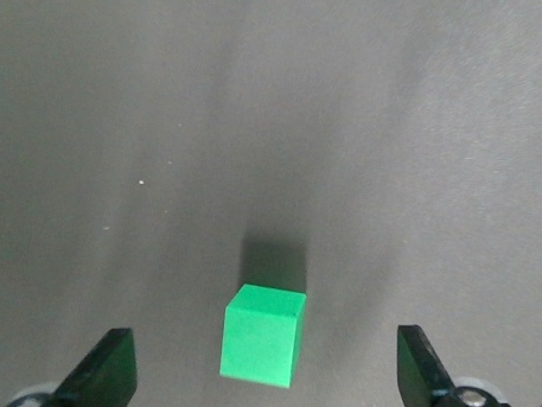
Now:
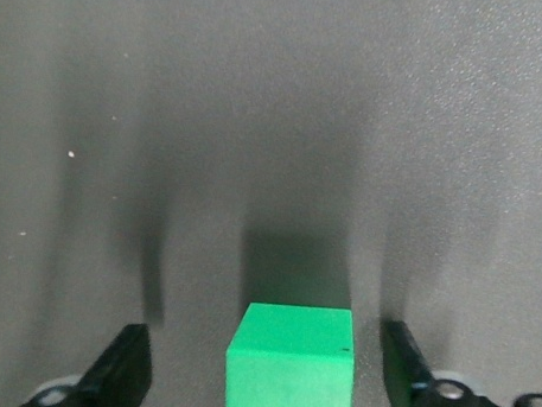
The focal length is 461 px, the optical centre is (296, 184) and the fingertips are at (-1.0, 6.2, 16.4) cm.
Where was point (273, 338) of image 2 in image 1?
[255, 304]
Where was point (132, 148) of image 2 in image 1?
[178, 181]
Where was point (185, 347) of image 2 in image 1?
[202, 308]
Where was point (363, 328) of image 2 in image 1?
[313, 305]
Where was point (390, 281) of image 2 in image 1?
[331, 278]
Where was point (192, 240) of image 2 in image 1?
[211, 241]
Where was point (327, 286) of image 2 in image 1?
[293, 277]
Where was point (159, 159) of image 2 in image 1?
[194, 189]
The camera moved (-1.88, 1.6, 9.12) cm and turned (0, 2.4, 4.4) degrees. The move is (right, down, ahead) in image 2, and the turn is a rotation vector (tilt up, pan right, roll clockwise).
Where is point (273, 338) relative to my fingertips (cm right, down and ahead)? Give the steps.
Same point in image 1: (255, 304)
Lens distortion: small
Corrected for the turn = (255, 304) rotated by (0, -2.4, -4.4) degrees = (245, 308)
Shift in y = 308 - 338 = -30 px
Pixels from centre = 308 - 184 = 124 px
Depth = (focal length × move down - pixels from centre × move ahead) / shift = (461 × 1.6 - 124 × 9.12) / (-30) = (737.6 - 1130.88) / (-30) = -393.28 / (-30) = 13.1 cm
Right of the camera = (x - centre x) × depth / focal length = (273 - 296) × 13.1 / 461 = -0.7 cm
Down from the camera = (y - centre y) × depth / focal length = (338 - 184) × 13.1 / 461 = 4.4 cm
Offset = (right, down, depth) - fingertips = (-0.7, 4.4, 13.1) - (-1.0, 6.2, 16.4) = (0.3, -1.8, -3.3) cm
Between the fingers? no
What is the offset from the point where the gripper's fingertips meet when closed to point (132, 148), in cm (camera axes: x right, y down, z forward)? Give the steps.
Same point in image 1: (178, 181)
Lens distortion: small
Corrected for the turn = (178, 181) rotated by (0, -2.4, -4.4) degrees = (157, 191)
Shift in y = 191 - 148 = 43 px
Pixels from centre = 191 - 184 = 7 px
Depth = (focal length × move down - pixels from centre × move ahead) / shift = (461 × 1.6 - 7 × 9.12) / 43 = (737.6 - 63.84) / 43 = 673.76 / 43 = 15.7 cm
Right of the camera = (x - centre x) × depth / focal length = (132 - 296) × 15.7 / 461 = -5.6 cm
Down from the camera = (y - centre y) × depth / focal length = (148 - 184) × 15.7 / 461 = -1.2 cm
Offset = (right, down, depth) - fingertips = (-5.6, -1.2, 15.7) - (-1.0, 6.2, 16.4) = (-4.6, -7.4, -0.7) cm
Between the fingers? no
